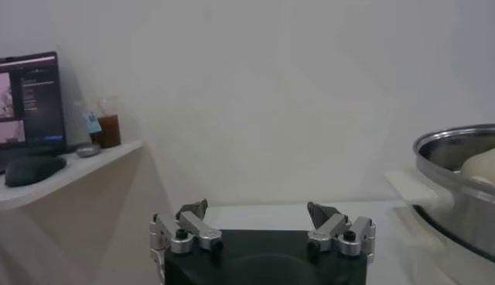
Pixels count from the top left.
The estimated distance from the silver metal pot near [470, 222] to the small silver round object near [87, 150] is 0.683 meters.
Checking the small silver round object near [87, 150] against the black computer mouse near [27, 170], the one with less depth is the black computer mouse.
